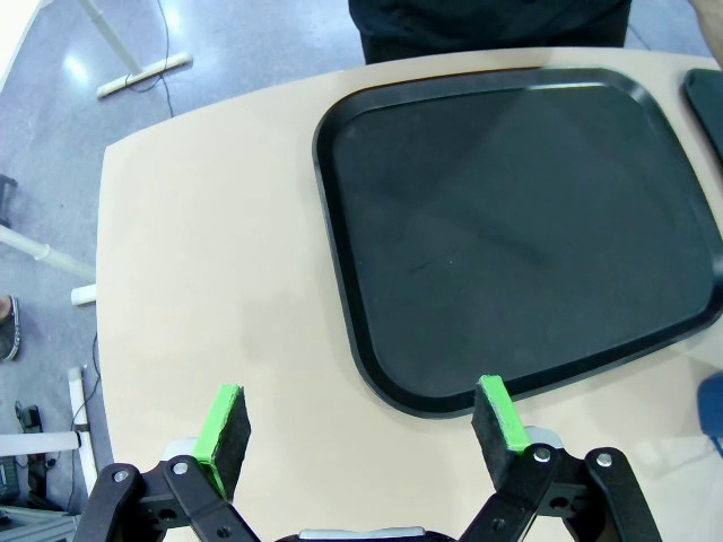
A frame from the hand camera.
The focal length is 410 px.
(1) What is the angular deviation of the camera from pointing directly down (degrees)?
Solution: 16
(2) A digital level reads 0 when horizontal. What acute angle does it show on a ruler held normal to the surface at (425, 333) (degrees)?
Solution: 89
